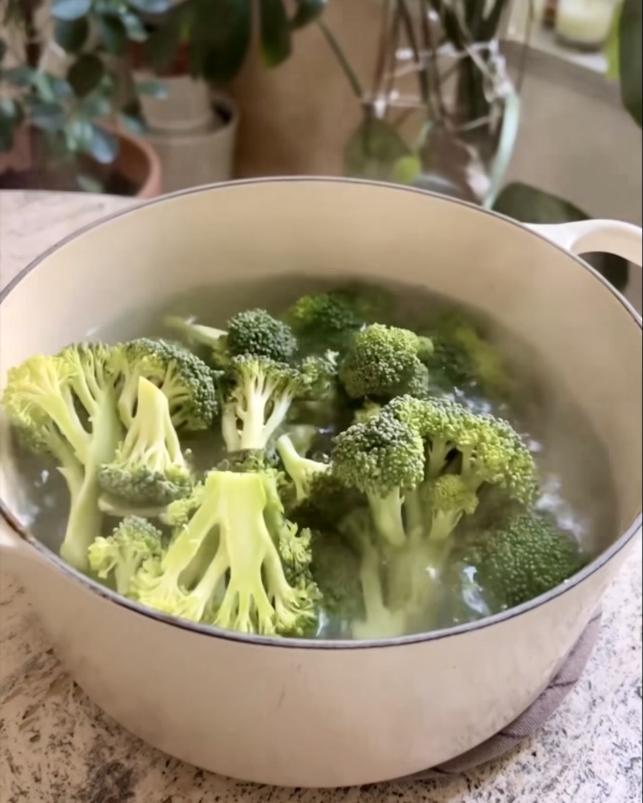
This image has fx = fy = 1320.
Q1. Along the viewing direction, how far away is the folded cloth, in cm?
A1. About 50.7 centimetres from the camera.

